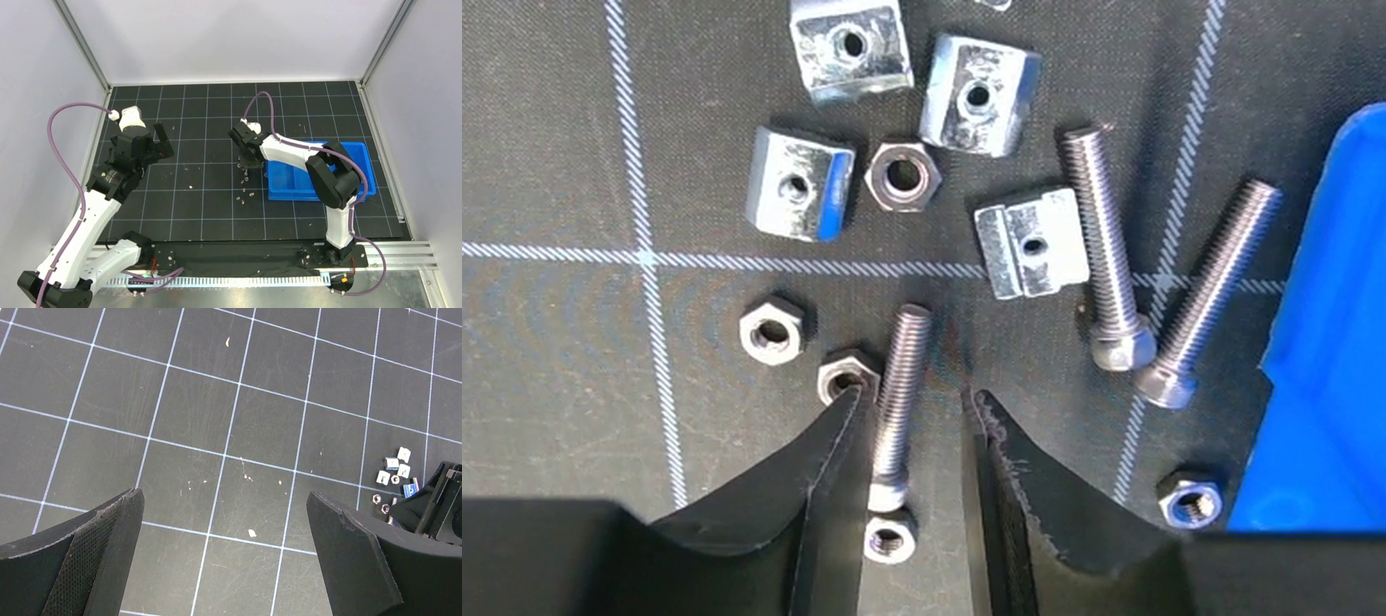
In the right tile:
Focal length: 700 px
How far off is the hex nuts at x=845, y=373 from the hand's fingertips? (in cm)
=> 1.7 cm from the fingertips.
